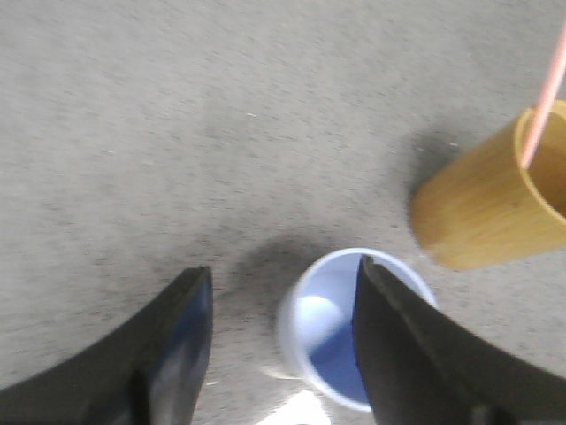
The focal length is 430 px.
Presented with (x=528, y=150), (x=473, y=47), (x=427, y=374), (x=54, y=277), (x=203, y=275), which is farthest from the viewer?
(x=473, y=47)

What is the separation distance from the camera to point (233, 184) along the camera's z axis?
336 mm

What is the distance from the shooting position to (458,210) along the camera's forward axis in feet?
0.944

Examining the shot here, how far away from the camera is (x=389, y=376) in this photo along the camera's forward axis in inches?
3.73

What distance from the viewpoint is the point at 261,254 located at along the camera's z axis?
32.3cm

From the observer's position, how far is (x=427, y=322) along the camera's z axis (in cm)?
8.6

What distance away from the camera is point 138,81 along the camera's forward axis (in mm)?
347

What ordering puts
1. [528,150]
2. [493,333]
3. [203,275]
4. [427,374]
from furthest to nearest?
1. [493,333]
2. [528,150]
3. [203,275]
4. [427,374]

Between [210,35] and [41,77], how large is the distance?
136 millimetres

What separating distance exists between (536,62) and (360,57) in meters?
0.192

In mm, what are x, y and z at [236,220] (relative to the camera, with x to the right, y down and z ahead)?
(-36, 21, 328)

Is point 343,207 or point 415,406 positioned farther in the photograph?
point 343,207

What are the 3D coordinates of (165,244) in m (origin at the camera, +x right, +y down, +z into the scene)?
(-0.085, 0.037, 0.311)

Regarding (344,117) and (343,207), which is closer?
(343,207)

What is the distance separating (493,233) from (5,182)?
1.062ft

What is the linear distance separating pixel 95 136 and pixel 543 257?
37.6 centimetres

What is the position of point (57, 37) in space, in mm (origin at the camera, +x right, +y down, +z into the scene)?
(-178, -122, 344)

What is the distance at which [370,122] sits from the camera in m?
0.380

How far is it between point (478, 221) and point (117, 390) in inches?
10.00

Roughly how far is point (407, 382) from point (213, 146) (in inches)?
11.00

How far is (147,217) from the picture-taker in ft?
1.033

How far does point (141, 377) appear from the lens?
0.231 ft

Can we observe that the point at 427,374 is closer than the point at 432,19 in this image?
Yes
